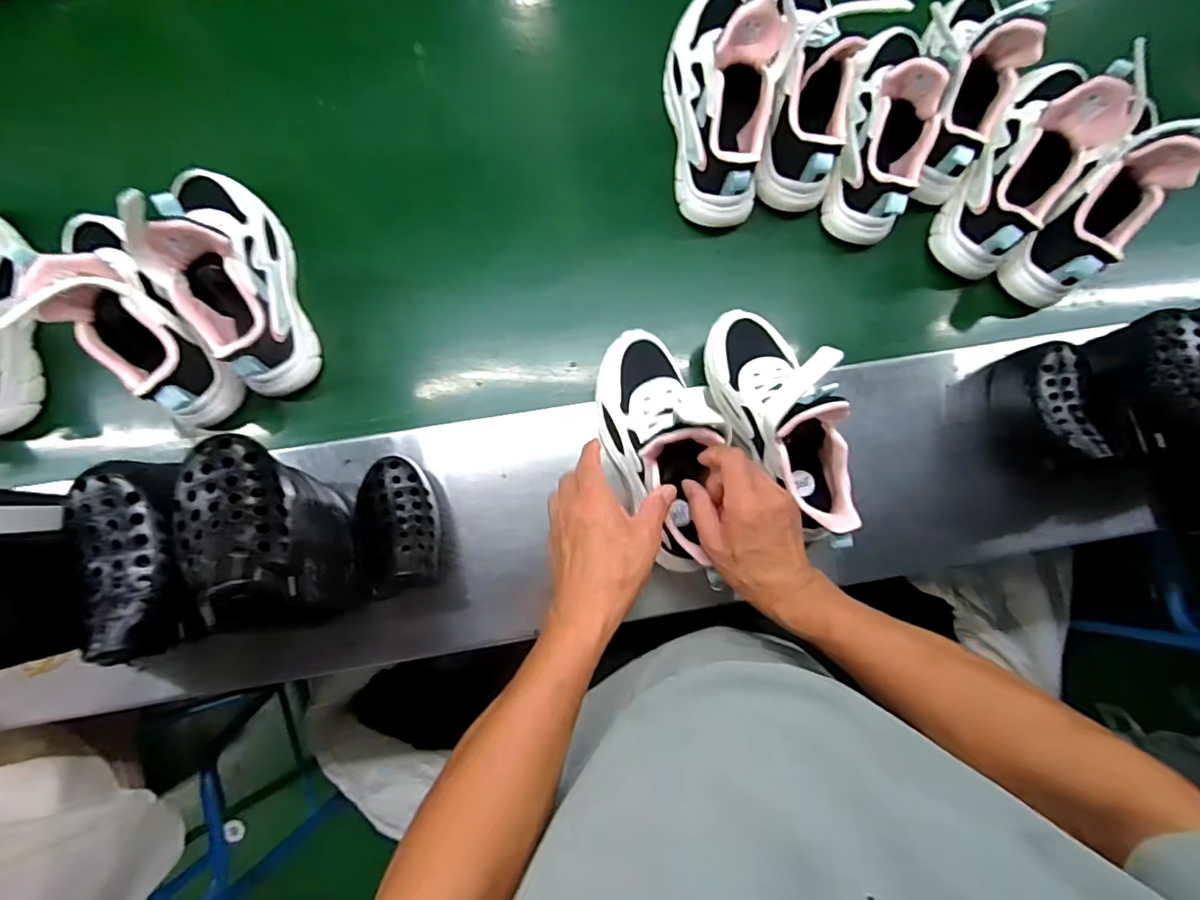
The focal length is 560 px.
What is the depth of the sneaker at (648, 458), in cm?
53.6
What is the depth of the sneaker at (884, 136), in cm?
59.6
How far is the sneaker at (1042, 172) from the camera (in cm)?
59.7
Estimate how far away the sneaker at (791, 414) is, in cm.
51.9
